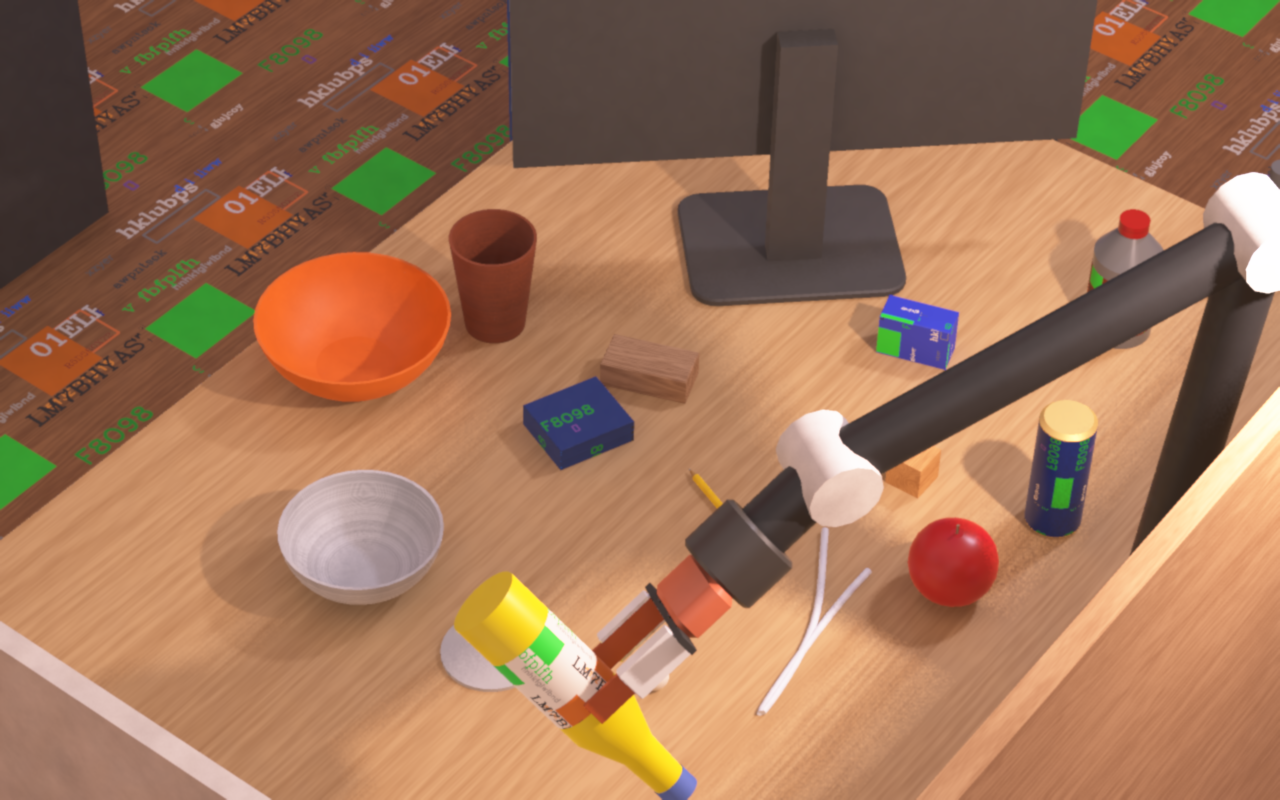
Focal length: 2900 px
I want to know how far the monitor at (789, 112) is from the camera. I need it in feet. 9.2
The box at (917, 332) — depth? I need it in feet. 9.3
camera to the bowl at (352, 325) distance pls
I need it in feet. 9.4
